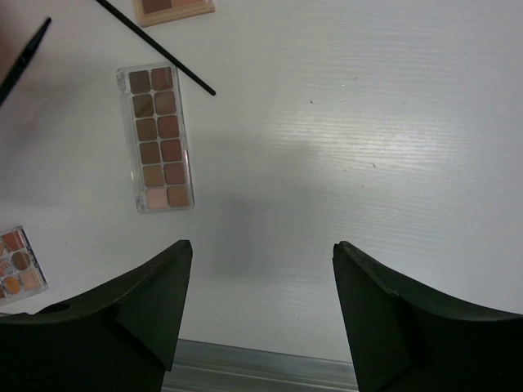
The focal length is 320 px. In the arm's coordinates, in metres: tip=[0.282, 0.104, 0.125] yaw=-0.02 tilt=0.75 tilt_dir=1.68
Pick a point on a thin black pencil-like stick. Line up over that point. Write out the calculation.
Thin black pencil-like stick: at (142, 34)
Where the gripper would land: (281, 205)
Error right in the picture ≈ -0.122 m
Error up in the picture ≈ 0.151 m
Picture right, in the arm's axes = (cos(yaw), sin(yaw)) = (cos(-0.02), sin(-0.02)) = (1.000, -0.020)
Picture up, in the arm's axes = (-sin(yaw), cos(yaw)) = (0.020, 1.000)
Move = error right × picture right + error up × picture up = -0.122 × (1.000, -0.020) + 0.151 × (0.020, 1.000) = (-0.119, 0.153) m
New position = tip + move = (0.282, 0.104) + (-0.119, 0.153) = (0.163, 0.257) m
Length of the move = √((-0.119)² + 0.153²) = 0.194 m
Lined up before the move (within 0.02 m)? 0.194 ≥ 0.02, so no
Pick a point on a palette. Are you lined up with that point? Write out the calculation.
Palette: at (149, 87)
Where the gripper would land: (281, 205)
Error right in the picture ≈ -0.117 m
Error up in the picture ≈ 0.106 m
Picture right, in the arm's axes = (cos(yaw), sin(yaw)) = (cos(-0.02), sin(-0.02)) = (1.000, -0.020)
Picture up, in the arm's axes = (-sin(yaw), cos(yaw)) = (0.020, 1.000)
Move = error right × picture right + error up × picture up = -0.117 × (1.000, -0.020) + 0.106 × (0.020, 1.000) = (-0.115, 0.108) m
New position = tip + move = (0.282, 0.104) + (-0.115, 0.108) = (0.167, 0.212) m
Length of the move = √((-0.115)² + 0.108²) = 0.158 m
Lined up (within 0.02 m)? 0.158 ≥ 0.02, so no
